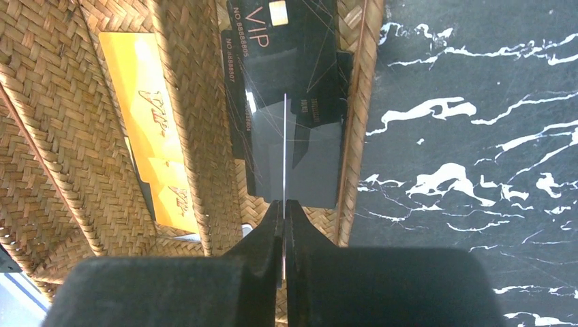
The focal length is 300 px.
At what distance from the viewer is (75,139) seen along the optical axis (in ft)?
0.583

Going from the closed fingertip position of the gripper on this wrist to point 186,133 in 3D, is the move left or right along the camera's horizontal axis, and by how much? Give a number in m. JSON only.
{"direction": "left", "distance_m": 0.041}

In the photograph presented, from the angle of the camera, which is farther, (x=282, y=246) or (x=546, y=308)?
(x=546, y=308)

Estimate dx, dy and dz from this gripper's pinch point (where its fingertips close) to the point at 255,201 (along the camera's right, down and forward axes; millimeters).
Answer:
(-19, 10, 84)

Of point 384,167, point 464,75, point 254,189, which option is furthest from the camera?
point 254,189

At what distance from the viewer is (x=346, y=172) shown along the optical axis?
5.37 inches

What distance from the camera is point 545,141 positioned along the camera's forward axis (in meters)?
0.172

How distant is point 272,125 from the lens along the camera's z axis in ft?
0.612

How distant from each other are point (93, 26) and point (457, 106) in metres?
0.220

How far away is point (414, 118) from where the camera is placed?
17.8 cm

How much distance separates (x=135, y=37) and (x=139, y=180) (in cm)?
11.5

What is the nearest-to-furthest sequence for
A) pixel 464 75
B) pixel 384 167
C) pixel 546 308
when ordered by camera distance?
pixel 464 75 → pixel 384 167 → pixel 546 308

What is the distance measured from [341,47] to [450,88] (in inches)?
2.59

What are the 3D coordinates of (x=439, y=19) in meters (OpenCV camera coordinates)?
(0.076, -0.074, 0.147)

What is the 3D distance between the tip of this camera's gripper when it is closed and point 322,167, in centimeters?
6.1

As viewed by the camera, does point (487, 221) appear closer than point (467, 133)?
No

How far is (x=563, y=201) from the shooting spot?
0.193m

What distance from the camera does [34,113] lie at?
151 mm

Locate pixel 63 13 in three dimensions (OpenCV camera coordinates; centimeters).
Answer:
(-12.5, -8.5, 16.2)

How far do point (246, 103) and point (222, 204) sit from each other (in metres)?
0.068

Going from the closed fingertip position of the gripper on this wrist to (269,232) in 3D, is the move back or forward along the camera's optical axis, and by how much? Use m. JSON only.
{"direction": "back", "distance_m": 0.053}

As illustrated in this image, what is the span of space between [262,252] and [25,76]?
15.6 cm

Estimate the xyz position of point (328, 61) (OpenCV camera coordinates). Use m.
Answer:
(0.021, -0.057, 0.161)

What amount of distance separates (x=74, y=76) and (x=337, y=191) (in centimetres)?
17.9

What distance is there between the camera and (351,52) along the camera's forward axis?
158 mm

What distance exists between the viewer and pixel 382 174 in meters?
0.204

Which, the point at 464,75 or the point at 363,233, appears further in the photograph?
the point at 363,233
